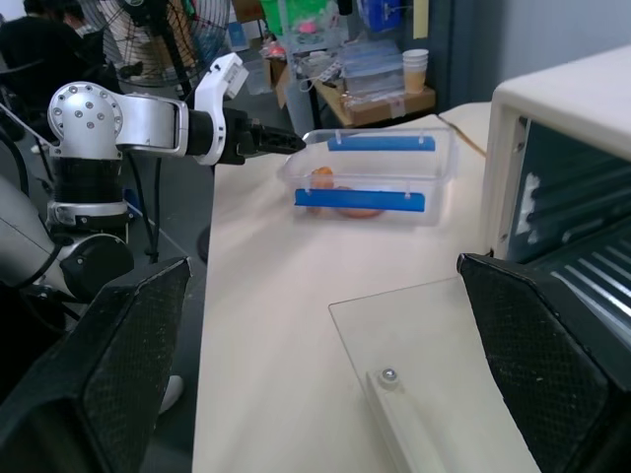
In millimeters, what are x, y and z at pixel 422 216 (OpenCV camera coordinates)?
(138, -23, 466)

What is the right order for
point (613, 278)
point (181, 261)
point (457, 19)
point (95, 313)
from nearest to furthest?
point (95, 313) → point (181, 261) → point (613, 278) → point (457, 19)

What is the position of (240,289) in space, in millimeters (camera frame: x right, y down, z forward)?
(-76, 59, 415)

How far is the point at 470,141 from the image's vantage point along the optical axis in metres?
0.589

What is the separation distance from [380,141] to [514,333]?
48.4 centimetres

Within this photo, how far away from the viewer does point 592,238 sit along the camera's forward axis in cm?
33.7

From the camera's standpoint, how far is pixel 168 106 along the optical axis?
0.385 metres

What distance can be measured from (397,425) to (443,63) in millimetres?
990

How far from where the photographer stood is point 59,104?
33.4cm

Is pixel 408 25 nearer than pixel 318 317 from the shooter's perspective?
No

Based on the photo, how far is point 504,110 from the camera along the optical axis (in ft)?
0.843

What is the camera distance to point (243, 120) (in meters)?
0.446

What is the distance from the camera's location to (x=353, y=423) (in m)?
0.278

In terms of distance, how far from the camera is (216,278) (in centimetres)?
43.5

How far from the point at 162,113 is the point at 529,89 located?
32.2 centimetres

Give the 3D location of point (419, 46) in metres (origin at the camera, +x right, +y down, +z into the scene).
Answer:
(0.297, -0.512, 1.027)

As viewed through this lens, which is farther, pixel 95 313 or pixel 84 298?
pixel 84 298

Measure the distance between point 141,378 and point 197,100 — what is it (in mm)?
412

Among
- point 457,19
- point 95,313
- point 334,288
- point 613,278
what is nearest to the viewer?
point 95,313

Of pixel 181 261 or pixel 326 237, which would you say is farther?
pixel 326 237

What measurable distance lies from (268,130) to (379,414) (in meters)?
0.343

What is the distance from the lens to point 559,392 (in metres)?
0.064

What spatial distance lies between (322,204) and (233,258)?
12.6 cm
